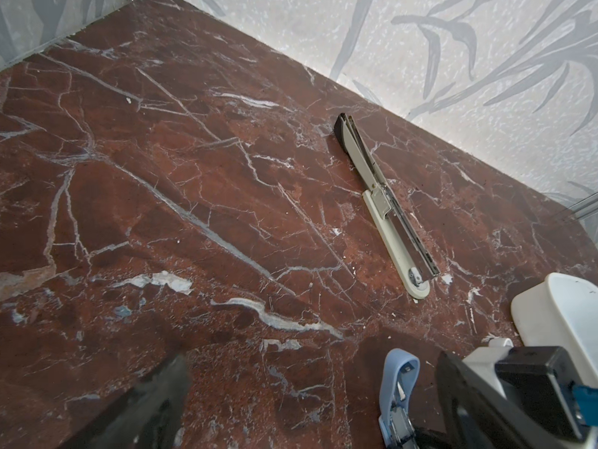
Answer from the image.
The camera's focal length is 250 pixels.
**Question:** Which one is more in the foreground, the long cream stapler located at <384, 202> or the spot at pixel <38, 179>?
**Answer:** the spot at pixel <38, 179>

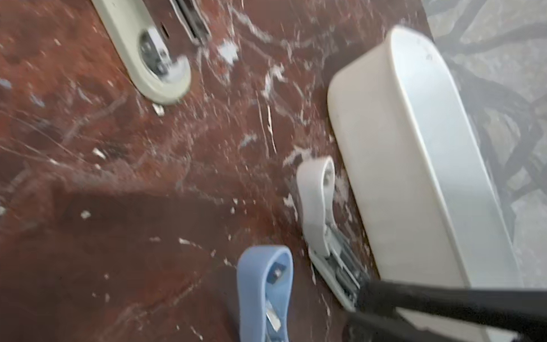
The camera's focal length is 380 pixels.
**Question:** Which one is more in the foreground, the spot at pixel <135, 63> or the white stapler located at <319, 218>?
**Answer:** the spot at pixel <135, 63>

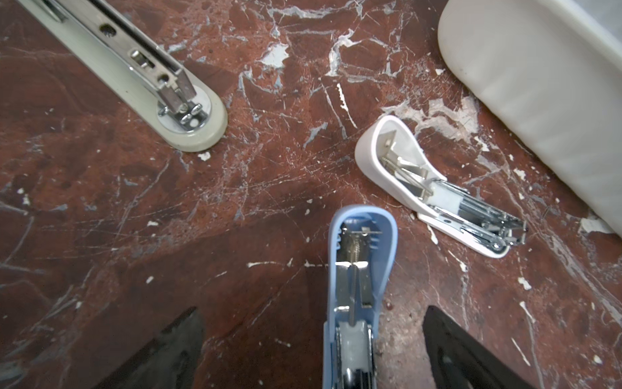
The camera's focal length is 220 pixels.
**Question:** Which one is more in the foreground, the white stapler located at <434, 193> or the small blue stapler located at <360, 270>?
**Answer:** the small blue stapler

